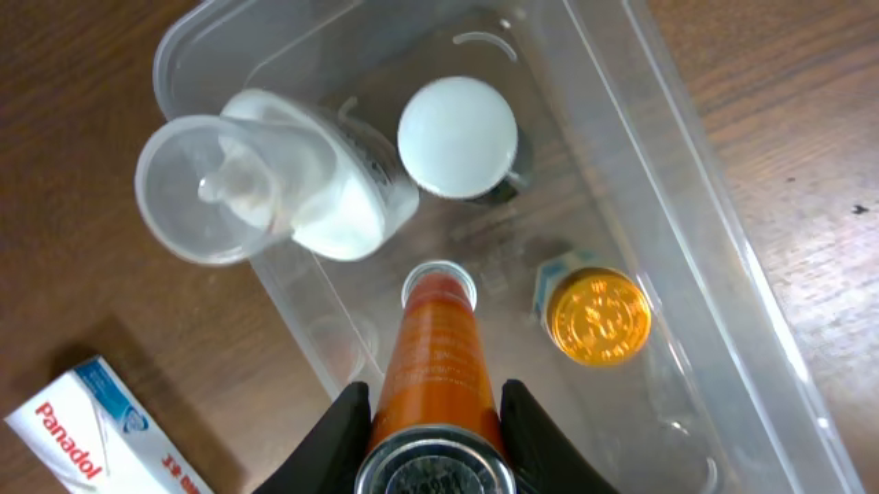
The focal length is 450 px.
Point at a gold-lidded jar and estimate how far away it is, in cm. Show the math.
Location: (591, 302)
Edge pixels: (555, 343), (624, 274)
Span in the image = sqrt((624 - 555)^2 + (343 - 274)^2) = 98 px
True span ≈ 3.9 cm
Depth = focal length * true span / span in the image = 450 * 3.9 / 98 = 17.9 cm
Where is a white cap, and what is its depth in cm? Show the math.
Location: (459, 132)
Edge pixels: (458, 77), (458, 198)
Span in the image = 198 - 77 = 121 px
True span ≈ 2.9 cm
Depth = focal length * true span / span in the image = 450 * 2.9 / 121 = 10.8 cm
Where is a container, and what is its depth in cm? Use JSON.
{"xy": [624, 199], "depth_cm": 22.3}
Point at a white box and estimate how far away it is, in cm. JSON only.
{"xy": [84, 424], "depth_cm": 23.8}
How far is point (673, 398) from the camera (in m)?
0.24
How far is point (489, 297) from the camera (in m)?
0.24
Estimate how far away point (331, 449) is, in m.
0.07
